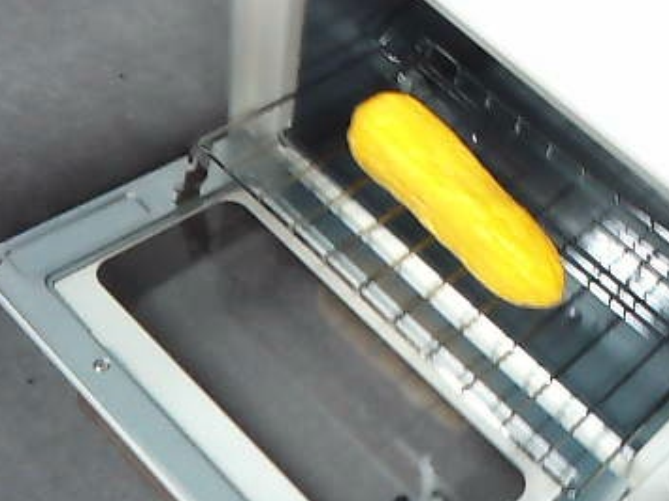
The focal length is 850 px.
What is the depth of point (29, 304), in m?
0.396
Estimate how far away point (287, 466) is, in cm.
42.5
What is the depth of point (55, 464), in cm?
39.9
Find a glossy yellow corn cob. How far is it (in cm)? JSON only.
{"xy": [411, 153], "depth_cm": 39.0}
